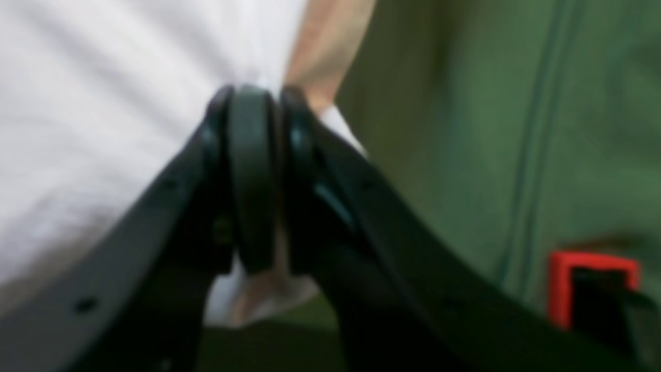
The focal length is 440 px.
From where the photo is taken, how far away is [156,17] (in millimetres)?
140

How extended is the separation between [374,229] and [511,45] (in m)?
0.14

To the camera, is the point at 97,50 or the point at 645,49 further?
the point at 645,49

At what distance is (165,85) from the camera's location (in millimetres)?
140

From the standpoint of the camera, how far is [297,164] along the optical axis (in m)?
0.09

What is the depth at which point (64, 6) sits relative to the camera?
13.6 centimetres

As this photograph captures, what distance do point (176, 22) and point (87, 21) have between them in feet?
0.10

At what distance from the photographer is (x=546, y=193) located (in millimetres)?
183

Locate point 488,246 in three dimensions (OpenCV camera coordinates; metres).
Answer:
(0.059, 0.022, 0.180)

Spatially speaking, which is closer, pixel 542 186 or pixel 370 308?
pixel 370 308

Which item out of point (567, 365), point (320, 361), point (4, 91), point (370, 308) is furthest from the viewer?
point (320, 361)

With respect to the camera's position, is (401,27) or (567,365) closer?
(567,365)

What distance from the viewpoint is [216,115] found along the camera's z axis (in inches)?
3.90

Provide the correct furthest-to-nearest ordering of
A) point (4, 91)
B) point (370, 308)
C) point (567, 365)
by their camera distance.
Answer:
point (4, 91)
point (370, 308)
point (567, 365)

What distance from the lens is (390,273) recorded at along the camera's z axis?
66mm

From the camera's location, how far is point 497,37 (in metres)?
0.18

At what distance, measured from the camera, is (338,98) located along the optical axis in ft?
0.55

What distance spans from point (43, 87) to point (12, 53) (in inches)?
0.64

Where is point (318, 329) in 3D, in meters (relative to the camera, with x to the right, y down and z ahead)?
(-0.005, 0.053, 0.170)

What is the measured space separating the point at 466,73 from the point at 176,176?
131 millimetres

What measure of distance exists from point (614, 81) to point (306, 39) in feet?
0.43

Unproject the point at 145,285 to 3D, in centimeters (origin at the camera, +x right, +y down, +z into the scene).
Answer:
(-2.6, 1.4, 6.1)
